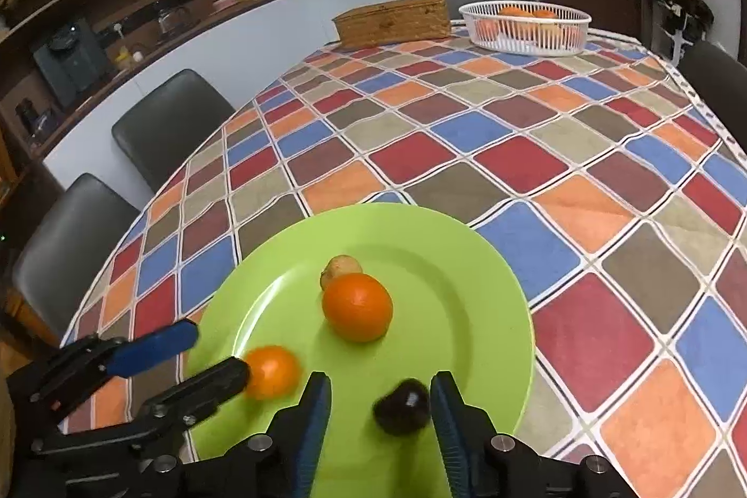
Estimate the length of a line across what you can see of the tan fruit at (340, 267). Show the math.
True span ~ 2.6 cm
Opposite edges: (320, 278), (356, 260)
Span in pixels = sqrt((356 - 320)**2 + (278 - 260)**2) = 40 px
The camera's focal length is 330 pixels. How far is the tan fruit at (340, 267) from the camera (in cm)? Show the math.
Distance = focal length * true span / span in pixels = 330 * 2.6 / 40 = 21.4 cm
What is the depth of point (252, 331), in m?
0.219
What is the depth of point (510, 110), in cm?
31.3
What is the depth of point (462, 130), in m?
0.306
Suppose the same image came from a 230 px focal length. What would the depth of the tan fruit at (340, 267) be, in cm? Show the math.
Distance = focal length * true span / span in pixels = 230 * 2.6 / 40 = 14.9 cm
